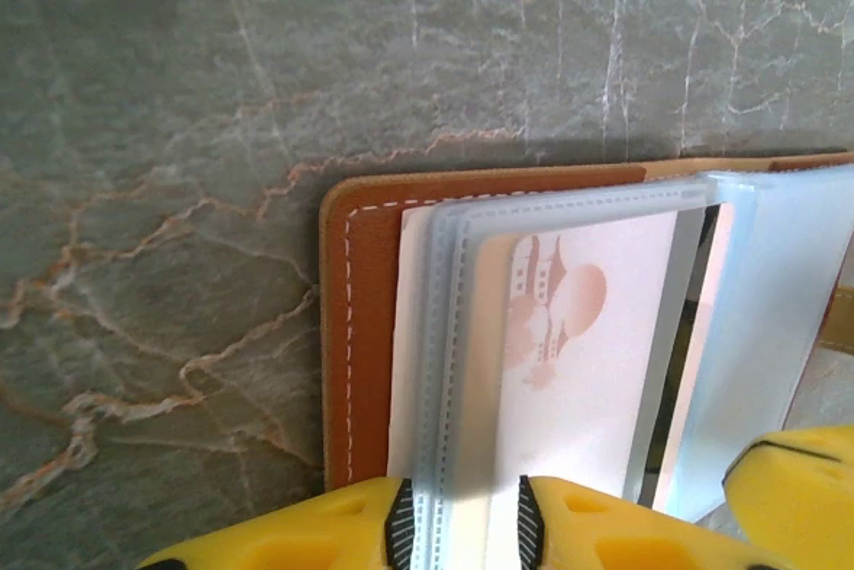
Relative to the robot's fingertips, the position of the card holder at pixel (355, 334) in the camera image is higher.
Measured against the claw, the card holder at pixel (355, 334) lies left.
